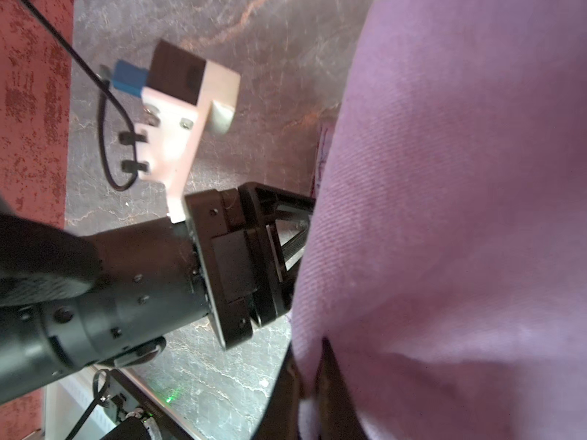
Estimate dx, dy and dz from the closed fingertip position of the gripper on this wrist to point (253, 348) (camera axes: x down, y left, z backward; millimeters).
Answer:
(75, 44, -164)

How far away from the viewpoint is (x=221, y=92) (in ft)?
0.46

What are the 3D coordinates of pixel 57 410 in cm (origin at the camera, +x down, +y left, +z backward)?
(34.8, 46.1, -51.4)

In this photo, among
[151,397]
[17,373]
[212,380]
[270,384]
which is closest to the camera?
[17,373]

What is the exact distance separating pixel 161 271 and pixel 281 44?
0.646 feet

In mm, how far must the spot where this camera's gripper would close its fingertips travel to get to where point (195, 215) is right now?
73

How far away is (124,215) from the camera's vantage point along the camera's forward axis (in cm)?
34.7

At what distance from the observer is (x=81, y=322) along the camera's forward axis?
0.362ft

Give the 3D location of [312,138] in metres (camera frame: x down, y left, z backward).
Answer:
(-0.065, -0.016, -0.207)

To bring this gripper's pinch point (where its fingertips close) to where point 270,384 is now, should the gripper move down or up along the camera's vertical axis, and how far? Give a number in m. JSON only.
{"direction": "down", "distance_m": 0.107}

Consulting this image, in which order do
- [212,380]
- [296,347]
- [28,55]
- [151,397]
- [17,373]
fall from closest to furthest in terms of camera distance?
[296,347]
[17,373]
[212,380]
[151,397]
[28,55]

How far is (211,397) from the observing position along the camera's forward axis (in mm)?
299

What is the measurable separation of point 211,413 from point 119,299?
0.26m

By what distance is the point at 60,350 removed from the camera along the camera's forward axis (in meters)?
0.11

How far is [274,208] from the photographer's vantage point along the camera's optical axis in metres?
0.14

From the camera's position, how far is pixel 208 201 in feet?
0.39

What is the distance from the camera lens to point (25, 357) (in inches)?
4.11

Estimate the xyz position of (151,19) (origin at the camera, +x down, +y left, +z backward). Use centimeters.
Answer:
(-21.6, 16.2, -28.6)

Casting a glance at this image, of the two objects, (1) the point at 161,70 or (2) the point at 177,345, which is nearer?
(1) the point at 161,70

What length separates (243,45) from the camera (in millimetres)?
231

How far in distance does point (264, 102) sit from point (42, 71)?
1.388 feet

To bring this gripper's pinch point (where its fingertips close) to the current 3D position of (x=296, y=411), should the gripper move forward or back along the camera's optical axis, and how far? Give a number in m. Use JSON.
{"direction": "back", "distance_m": 0.030}

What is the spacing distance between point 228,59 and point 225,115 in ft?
0.45

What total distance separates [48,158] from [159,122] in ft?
1.47

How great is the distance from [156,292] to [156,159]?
67mm

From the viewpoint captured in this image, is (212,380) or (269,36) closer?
(269,36)
